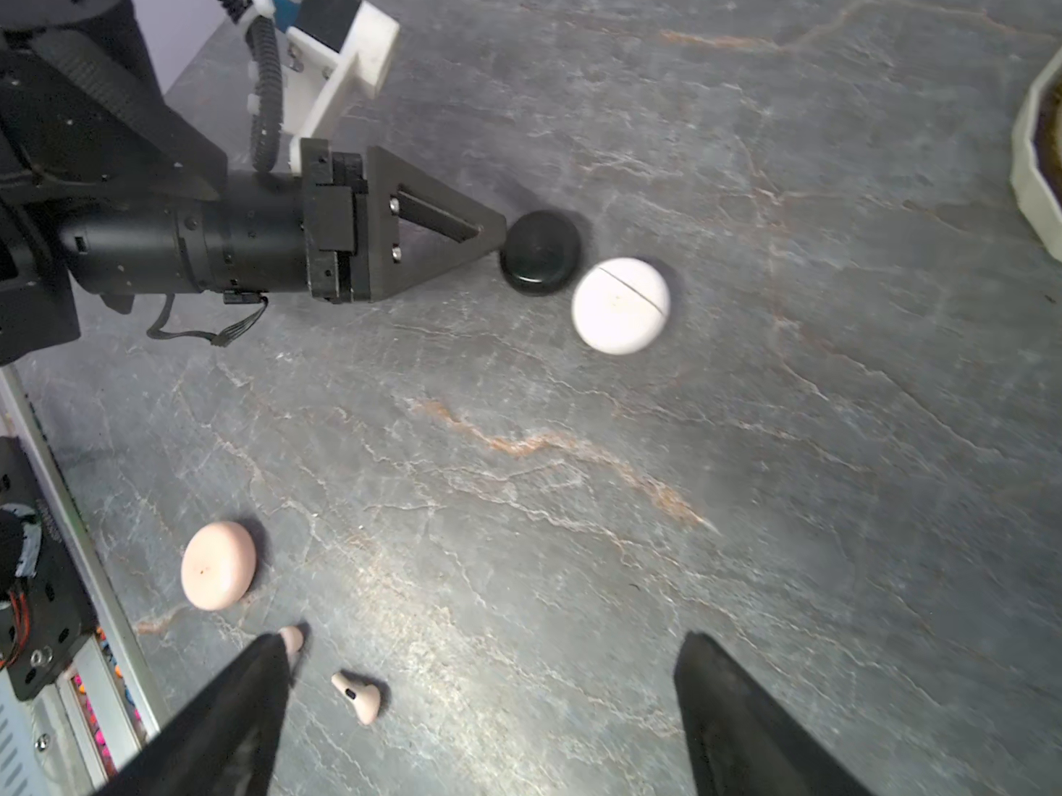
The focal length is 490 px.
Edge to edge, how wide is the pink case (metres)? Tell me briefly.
0.048 meters or so.
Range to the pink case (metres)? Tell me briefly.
About 0.298 meters.
